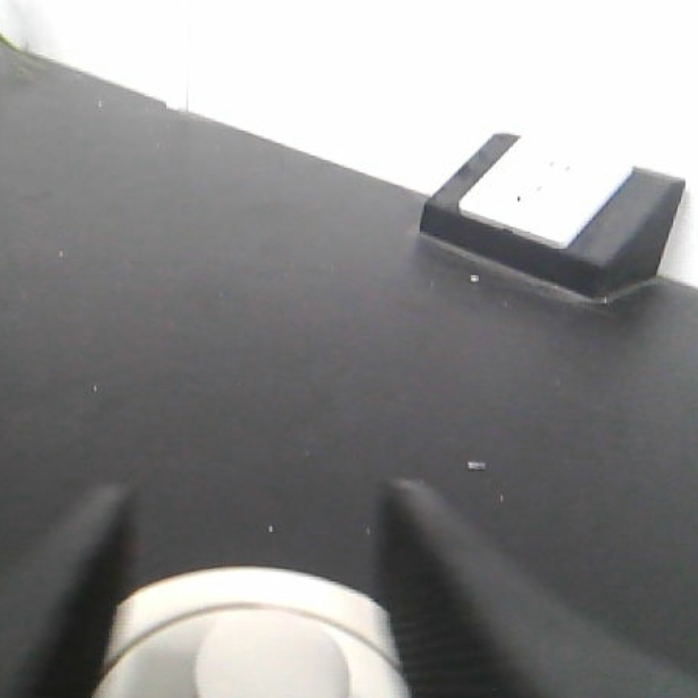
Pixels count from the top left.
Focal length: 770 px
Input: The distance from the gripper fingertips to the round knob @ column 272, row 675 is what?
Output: 2.0 centimetres
